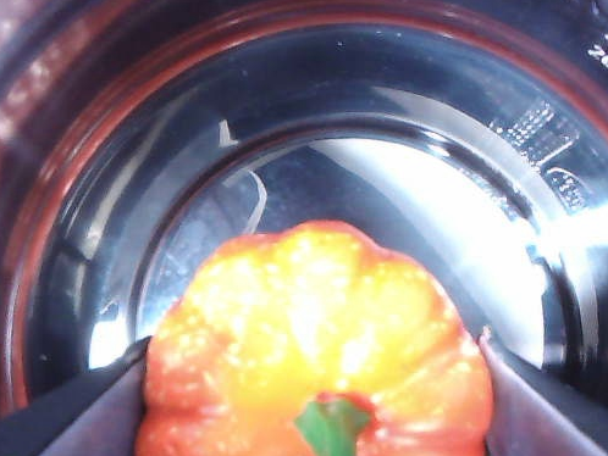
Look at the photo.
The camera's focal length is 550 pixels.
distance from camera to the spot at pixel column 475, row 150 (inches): 7.1
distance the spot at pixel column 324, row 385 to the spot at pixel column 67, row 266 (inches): 3.5
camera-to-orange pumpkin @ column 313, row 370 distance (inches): 4.2
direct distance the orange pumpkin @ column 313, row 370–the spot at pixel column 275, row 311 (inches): 0.5
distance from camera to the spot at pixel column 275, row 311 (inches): 4.3
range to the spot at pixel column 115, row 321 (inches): 6.8
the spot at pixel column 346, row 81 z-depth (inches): 6.7
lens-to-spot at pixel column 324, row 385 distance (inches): 4.2
